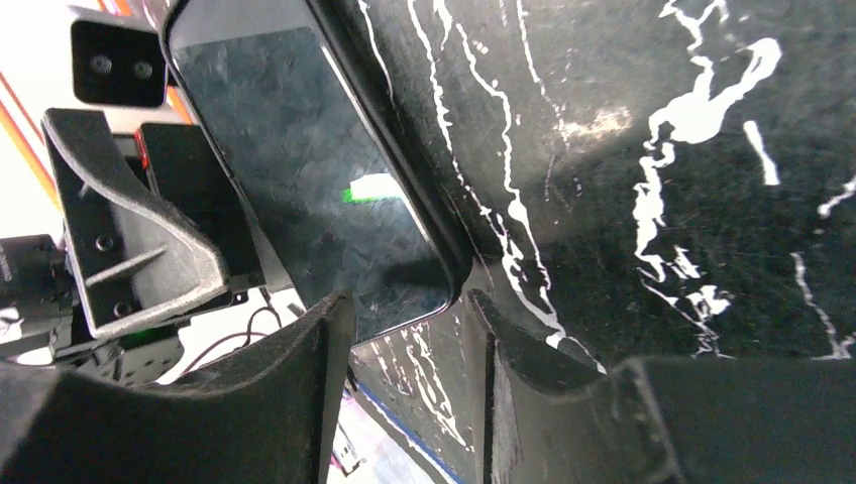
what sideways move puts the gripper in line with the phone at pixel (x=360, y=227)?
Left 18mm
Along the line the hand is pointing, how far ahead of the fingertips does the phone at pixel (x=360, y=227) lie?
a: 300mm
b: 65mm
c: 140mm
d: 30mm
d
